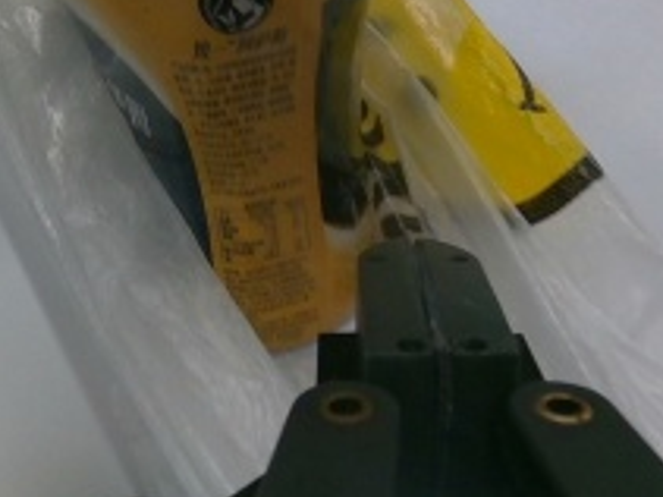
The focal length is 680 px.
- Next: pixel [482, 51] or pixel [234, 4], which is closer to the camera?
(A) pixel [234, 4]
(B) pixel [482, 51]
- (A)
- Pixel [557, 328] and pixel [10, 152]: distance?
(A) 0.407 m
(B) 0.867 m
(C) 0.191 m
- (C)
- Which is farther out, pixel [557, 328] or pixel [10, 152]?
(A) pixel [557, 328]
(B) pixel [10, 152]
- (B)
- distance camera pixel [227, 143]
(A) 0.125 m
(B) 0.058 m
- (A)
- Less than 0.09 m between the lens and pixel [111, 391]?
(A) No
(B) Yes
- (A)
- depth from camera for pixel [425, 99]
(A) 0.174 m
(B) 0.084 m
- (A)
